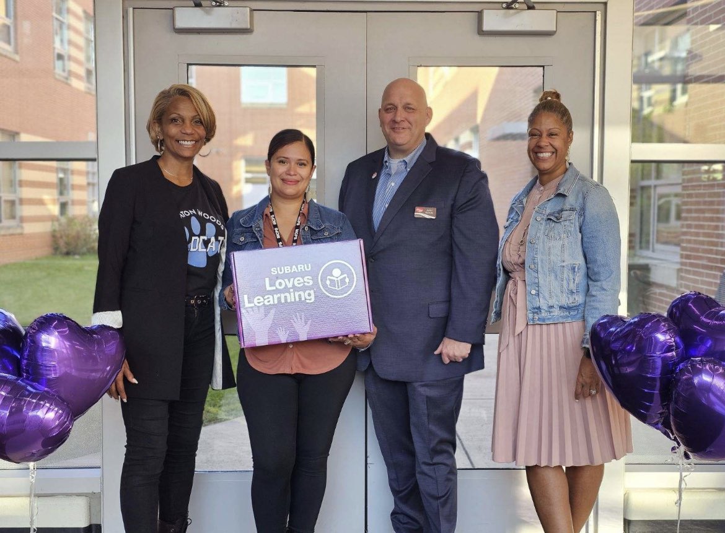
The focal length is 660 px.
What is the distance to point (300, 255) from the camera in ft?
7.06

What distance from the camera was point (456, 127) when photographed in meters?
2.79

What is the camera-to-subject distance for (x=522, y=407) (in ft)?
7.64

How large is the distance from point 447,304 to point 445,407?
0.39 metres

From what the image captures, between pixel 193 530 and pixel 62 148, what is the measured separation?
5.87ft

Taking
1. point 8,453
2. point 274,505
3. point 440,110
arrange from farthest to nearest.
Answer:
point 440,110 > point 274,505 > point 8,453

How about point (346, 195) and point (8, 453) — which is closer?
point (8, 453)

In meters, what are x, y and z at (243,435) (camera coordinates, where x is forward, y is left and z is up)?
(2.97, 0.54, -0.77)

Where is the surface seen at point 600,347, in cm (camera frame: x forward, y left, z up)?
(200, -73, -25)

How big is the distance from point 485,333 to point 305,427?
973 millimetres

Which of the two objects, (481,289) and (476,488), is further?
(476,488)

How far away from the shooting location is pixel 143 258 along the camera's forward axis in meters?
2.24

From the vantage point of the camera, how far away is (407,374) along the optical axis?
96.9 inches

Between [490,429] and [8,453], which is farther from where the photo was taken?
[490,429]

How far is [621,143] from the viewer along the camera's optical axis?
2834 mm

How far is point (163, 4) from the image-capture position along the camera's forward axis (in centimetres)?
281

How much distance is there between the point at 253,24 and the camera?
281 centimetres

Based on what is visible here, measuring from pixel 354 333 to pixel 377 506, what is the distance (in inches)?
45.8

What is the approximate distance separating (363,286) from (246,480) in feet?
4.26

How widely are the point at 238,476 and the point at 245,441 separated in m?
0.16

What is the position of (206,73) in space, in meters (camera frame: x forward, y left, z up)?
(2.83, 0.68, 0.84)

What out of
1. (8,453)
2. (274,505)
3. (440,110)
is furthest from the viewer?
(440,110)

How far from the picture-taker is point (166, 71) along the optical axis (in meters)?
2.82
